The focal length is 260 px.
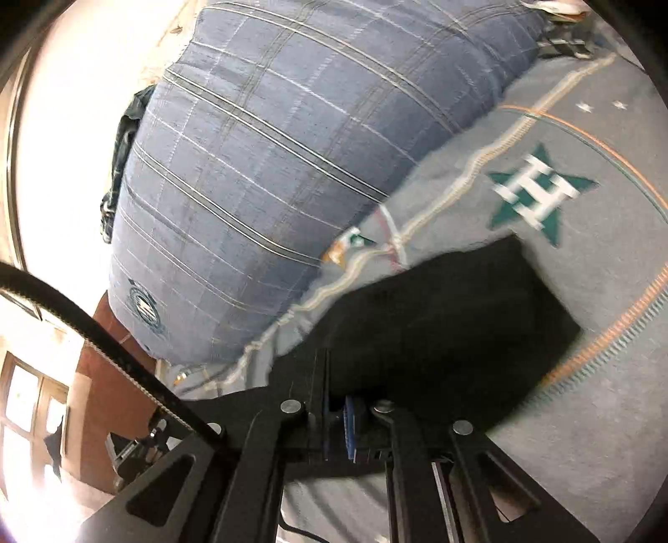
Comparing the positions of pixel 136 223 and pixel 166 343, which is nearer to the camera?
pixel 136 223

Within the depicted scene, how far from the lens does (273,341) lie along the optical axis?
0.48m

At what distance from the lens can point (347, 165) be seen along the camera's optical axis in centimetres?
32.1

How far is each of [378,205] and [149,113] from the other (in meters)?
0.45

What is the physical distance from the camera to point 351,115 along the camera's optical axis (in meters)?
0.28

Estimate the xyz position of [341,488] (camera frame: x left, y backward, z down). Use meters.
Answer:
(-0.011, -0.208, 0.210)

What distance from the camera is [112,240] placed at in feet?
1.49

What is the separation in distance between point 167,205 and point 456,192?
454 mm

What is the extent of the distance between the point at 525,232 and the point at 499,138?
130 mm

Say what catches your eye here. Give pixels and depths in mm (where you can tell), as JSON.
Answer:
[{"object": "grey bedspread", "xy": [606, 418]}, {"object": "large blue plaid pillow", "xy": [272, 167], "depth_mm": 332}, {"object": "green star logo", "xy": [539, 192], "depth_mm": 148}, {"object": "folded black pants", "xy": [451, 318]}]

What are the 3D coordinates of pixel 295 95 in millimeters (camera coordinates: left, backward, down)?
(47, -269, -253)

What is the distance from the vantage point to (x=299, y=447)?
2.45 inches

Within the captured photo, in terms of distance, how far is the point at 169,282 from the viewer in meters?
0.48

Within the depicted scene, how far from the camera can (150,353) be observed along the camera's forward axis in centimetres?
65.8

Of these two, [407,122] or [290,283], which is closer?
[407,122]

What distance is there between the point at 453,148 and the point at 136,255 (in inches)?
24.57

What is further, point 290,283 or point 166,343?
point 166,343

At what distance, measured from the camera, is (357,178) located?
13.08 inches
